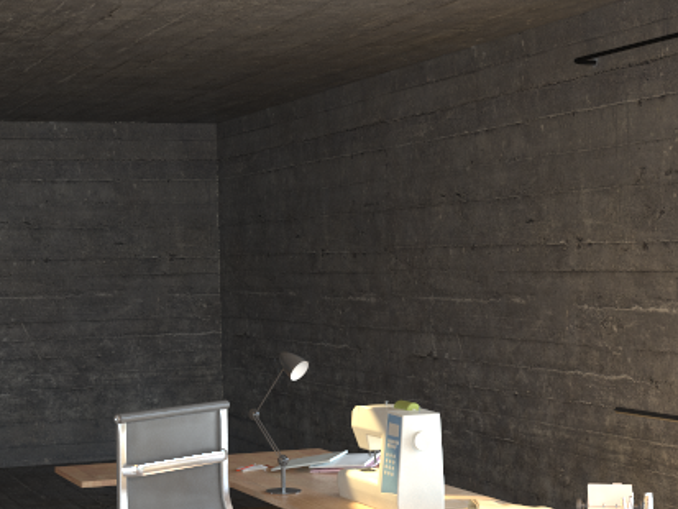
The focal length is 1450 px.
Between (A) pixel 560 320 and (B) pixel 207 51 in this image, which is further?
(B) pixel 207 51

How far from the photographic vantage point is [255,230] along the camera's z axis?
1068 centimetres

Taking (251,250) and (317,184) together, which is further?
(251,250)

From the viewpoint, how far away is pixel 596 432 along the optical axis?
6.70 m

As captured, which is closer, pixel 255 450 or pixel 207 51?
pixel 207 51

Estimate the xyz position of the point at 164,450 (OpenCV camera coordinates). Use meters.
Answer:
(-0.48, 0.54, 3.99)

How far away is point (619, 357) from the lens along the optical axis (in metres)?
6.52

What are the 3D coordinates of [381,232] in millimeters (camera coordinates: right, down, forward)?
(251, -134, 8706)

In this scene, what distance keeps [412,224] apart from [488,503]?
5.12 meters

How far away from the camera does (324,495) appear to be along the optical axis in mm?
4181

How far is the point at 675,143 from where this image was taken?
6120 millimetres

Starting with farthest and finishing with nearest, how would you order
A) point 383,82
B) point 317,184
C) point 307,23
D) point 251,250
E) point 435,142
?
point 251,250, point 317,184, point 383,82, point 435,142, point 307,23

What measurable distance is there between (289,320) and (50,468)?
2178 mm

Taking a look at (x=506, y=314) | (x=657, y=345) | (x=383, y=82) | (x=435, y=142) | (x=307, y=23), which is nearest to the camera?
(x=657, y=345)

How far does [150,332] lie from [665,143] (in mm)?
5858

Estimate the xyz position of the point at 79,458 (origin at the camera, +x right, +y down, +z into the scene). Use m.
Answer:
(-1.97, 1.56, 10.95)

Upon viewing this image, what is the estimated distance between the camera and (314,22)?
671 centimetres

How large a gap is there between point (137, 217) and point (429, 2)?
5.31 metres

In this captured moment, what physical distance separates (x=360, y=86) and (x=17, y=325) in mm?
3513

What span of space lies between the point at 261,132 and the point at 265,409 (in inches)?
79.5

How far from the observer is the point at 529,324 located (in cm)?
720

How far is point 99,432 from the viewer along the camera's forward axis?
36.1 feet

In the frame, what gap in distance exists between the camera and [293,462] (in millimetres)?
4769
